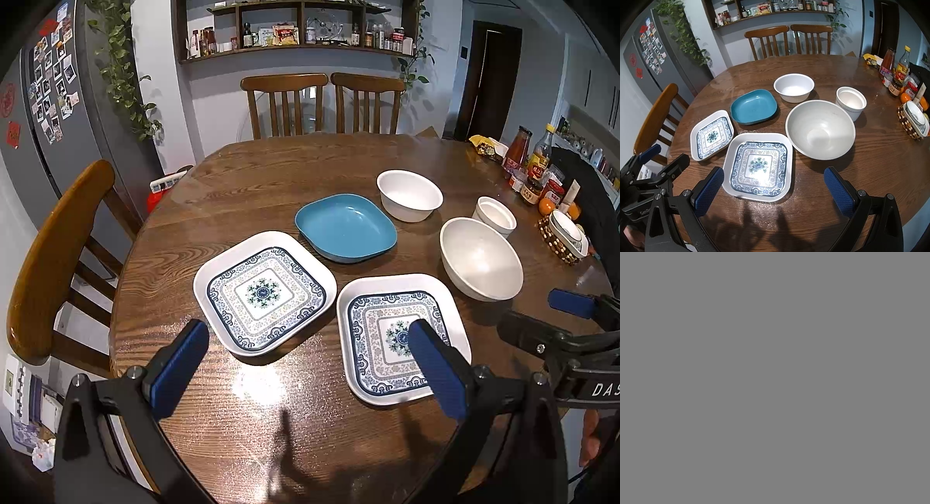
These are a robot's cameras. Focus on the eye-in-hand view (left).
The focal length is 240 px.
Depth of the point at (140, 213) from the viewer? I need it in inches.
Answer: ~39.1 inches.
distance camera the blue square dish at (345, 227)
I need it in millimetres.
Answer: ~356 millimetres.
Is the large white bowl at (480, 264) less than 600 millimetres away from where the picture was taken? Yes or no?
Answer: Yes.
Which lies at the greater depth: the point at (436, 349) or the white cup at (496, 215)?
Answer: The white cup at (496, 215).
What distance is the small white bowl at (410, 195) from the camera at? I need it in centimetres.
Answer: ~40.2 centimetres.
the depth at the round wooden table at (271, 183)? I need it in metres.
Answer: ~0.448 metres.
